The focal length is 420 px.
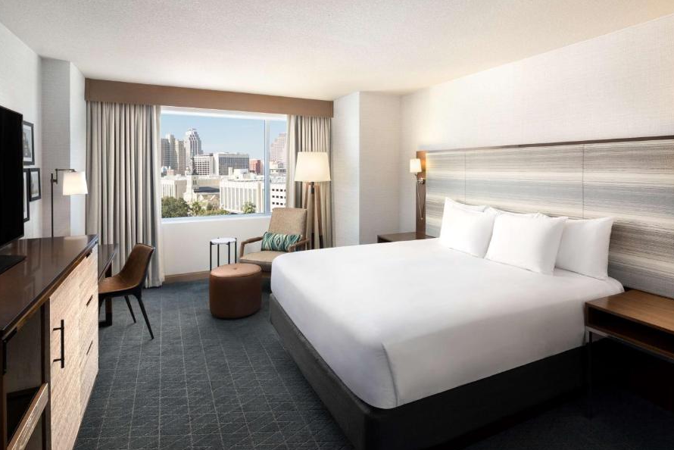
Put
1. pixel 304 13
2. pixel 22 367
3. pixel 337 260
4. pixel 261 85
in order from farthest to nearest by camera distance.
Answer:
pixel 261 85 > pixel 337 260 > pixel 304 13 > pixel 22 367

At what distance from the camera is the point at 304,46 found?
3.48 meters

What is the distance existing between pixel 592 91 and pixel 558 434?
95.0 inches

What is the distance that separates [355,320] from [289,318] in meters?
0.99

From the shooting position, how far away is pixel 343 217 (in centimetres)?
586

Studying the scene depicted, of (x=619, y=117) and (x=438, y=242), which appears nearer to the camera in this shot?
(x=619, y=117)

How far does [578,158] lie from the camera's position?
316cm

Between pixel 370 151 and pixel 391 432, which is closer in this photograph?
pixel 391 432

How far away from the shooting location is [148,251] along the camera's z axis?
3.66 m

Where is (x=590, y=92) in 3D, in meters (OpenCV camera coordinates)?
(1.91, -0.99, 3.13)

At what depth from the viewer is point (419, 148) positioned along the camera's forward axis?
17.0 feet

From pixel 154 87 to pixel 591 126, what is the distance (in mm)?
4570

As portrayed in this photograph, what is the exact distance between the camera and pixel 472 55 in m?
3.64

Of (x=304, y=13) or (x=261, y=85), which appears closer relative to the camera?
(x=304, y=13)

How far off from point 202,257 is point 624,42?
5061mm

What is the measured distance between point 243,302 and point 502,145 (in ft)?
9.47

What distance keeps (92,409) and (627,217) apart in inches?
144

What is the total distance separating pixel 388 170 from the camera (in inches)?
218

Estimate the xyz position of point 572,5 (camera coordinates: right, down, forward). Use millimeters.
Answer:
(1438, -1334, 2547)

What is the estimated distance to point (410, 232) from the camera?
17.9ft

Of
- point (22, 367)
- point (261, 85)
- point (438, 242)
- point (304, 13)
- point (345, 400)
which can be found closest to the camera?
point (22, 367)

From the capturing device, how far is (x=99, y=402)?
2648 mm

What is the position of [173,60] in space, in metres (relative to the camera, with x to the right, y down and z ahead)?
(-1.47, -1.49, 3.95)
